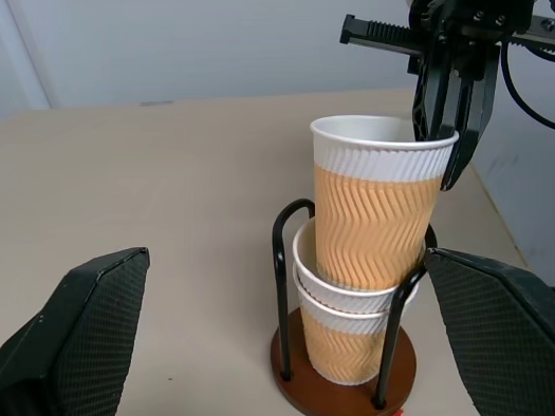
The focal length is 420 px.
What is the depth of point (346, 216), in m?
0.20
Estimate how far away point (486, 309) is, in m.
0.08
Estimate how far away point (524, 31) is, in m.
0.20
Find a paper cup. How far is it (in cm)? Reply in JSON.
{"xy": [377, 177], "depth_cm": 18.6}
